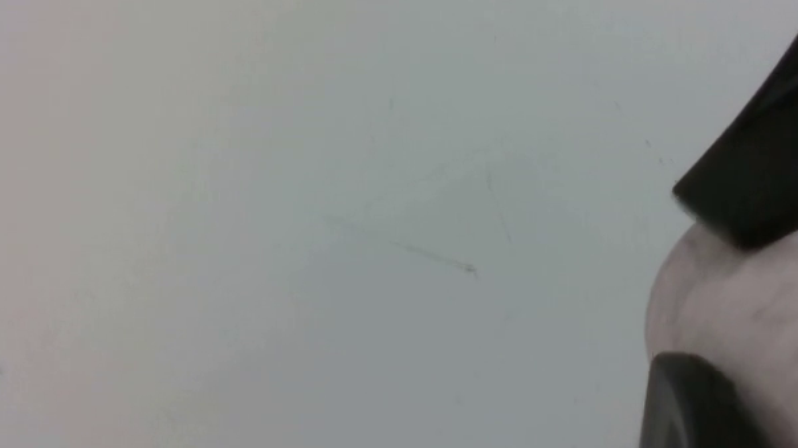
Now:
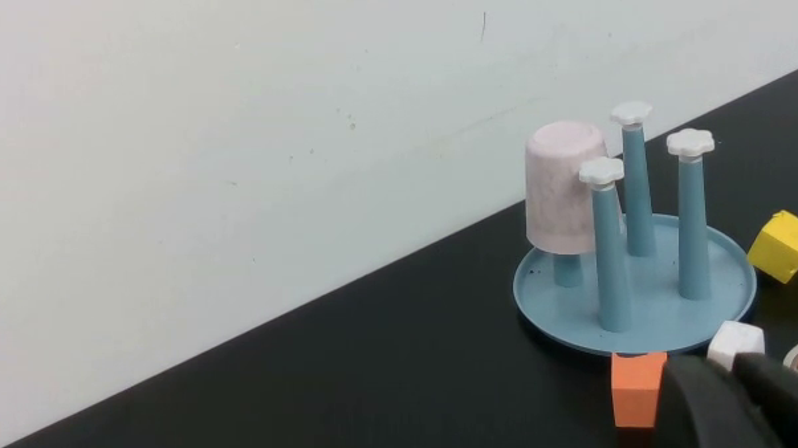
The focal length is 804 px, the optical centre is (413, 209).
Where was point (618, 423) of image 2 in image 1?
out of view
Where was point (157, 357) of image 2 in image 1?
out of view
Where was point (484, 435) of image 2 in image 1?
out of view
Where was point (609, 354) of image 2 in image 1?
out of view
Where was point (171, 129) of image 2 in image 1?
out of view
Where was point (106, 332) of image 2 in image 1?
out of view
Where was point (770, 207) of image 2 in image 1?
out of view
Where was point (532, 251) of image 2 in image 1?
out of view
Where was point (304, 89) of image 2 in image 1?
out of view
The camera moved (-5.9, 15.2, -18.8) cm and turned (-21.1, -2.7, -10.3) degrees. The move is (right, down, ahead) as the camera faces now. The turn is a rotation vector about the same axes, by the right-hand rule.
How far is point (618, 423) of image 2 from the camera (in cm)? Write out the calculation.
Same point in image 1: out of view, so can't triangulate
Depth by eye ≈ 55.5 cm
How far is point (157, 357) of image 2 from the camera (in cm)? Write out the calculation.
Same point in image 1: out of view, so can't triangulate
Depth by eye ≈ 69.6 cm
